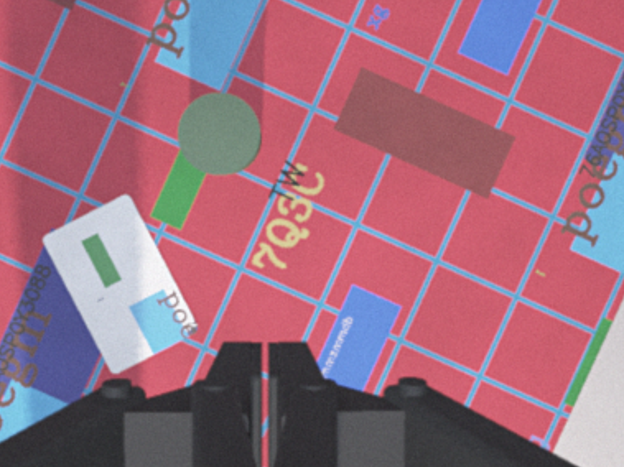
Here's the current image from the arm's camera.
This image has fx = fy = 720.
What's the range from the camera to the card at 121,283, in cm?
About 39.8 cm.
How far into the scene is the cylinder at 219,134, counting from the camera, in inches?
Approximately 13.6 in.
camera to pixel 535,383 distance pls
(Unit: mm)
Roughly 416 mm.
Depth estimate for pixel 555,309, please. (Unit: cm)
I'd estimate 41.3 cm.
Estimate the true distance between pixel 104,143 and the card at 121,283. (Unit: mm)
Roughly 78 mm in a straight line.
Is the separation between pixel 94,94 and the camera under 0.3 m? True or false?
False
